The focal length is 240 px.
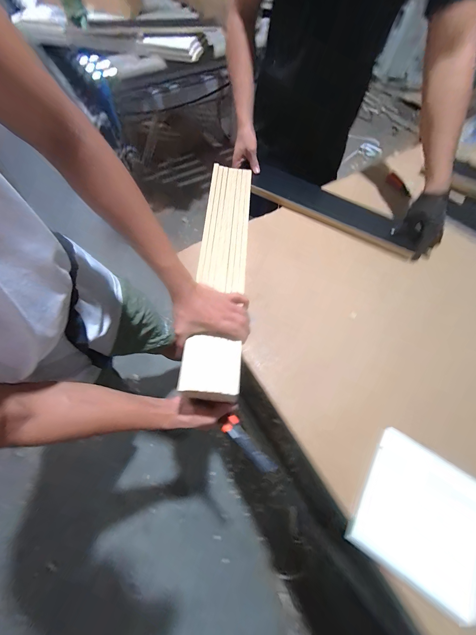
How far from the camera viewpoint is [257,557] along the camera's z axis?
3.380ft

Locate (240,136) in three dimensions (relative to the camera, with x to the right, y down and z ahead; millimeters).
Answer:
(9, -553, 722)

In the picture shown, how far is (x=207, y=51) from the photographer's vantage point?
1.089 metres

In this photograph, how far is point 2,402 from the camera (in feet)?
0.940

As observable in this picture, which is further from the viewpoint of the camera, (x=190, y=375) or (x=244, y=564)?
(x=244, y=564)

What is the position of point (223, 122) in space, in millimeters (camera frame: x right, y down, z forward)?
(-144, -1879, 2273)

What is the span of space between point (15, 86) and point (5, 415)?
351mm

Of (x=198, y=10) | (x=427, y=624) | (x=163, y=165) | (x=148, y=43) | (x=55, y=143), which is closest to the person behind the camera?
(x=55, y=143)

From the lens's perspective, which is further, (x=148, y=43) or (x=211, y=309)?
(x=148, y=43)

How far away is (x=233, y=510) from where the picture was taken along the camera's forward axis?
1.053 m

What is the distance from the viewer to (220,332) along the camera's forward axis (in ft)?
1.340

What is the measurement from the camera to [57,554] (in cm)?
102.1

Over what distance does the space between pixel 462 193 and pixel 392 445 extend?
0.914 metres

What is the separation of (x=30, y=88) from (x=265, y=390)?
1.723 ft

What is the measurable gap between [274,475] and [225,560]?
1.273 ft

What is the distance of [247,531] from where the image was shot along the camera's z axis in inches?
40.91

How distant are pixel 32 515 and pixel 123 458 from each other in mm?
462

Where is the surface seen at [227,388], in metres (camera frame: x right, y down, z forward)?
(-0.018, 0.115, 0.382)

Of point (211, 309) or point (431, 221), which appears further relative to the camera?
point (431, 221)

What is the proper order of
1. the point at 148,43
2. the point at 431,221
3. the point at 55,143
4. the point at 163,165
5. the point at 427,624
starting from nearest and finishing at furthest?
the point at 55,143 → the point at 427,624 → the point at 431,221 → the point at 148,43 → the point at 163,165

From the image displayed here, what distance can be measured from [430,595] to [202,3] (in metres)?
2.237

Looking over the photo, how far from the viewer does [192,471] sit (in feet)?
3.620

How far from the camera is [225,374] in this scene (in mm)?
393
